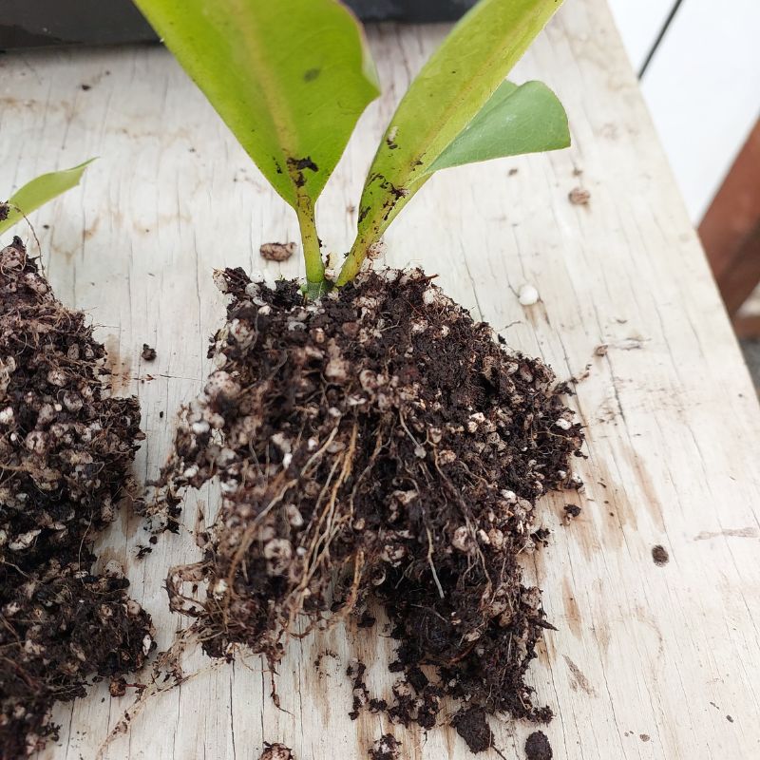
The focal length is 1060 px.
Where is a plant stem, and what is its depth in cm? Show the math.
Position in the image: (311, 248)
Opposite edges: (303, 196), (317, 296)
Size in pixels = √((317 − 303)² + (296 − 196)²) = 101 px
Real size ≈ 1.9 cm
Depth = focal length × real size ÷ size in pixels = 1060 × 1.9 ÷ 101 = 19.9 cm
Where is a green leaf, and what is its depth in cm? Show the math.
Position in the image: (509, 127)
Opposite edges: (427, 171), (560, 104)
Size in pixels = √((560 − 427)² + (171 − 104)²) = 149 px
Real size ≈ 2.8 cm
Depth = focal length × real size ÷ size in pixels = 1060 × 2.8 ÷ 149 = 19.9 cm
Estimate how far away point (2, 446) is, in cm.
19.4
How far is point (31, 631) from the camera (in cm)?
19.3
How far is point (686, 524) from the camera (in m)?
0.226
